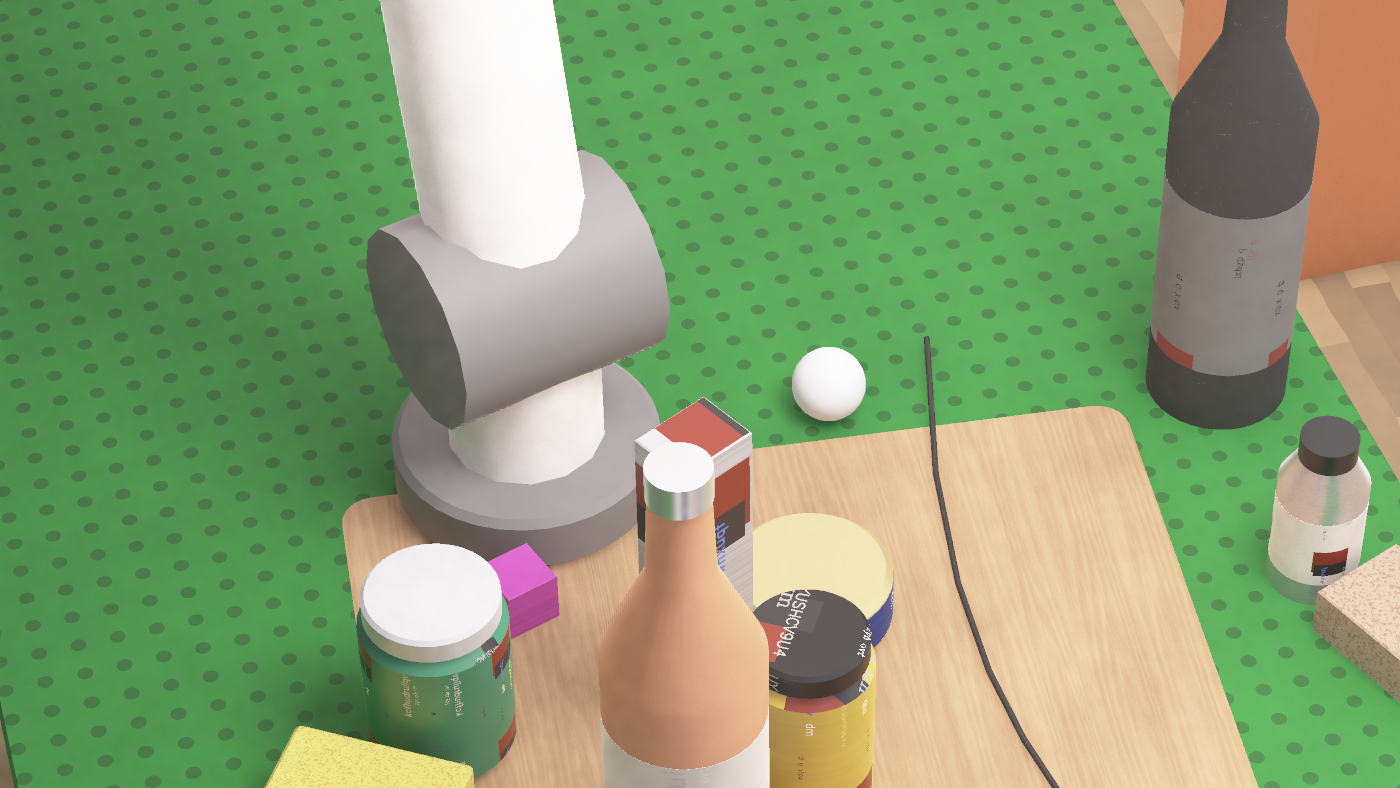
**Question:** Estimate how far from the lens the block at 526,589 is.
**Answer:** 1.95 m

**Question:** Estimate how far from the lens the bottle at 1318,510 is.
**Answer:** 1.93 m

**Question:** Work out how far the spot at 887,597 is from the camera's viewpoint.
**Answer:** 1.94 m

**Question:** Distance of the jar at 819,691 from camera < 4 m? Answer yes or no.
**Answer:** yes

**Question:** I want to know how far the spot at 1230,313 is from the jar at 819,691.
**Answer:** 0.36 m

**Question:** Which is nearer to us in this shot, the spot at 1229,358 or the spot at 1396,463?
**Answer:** the spot at 1229,358

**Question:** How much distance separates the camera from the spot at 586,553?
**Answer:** 2.00 m

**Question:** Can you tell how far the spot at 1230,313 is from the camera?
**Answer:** 2.01 m

